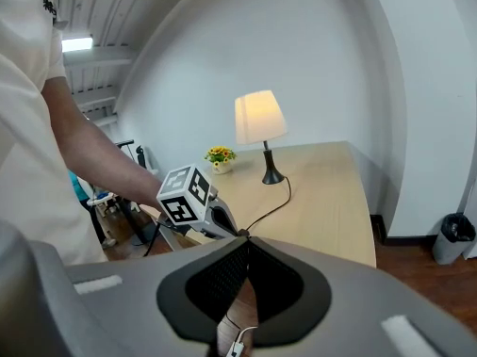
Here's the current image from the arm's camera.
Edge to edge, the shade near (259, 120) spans 15.6 cm.
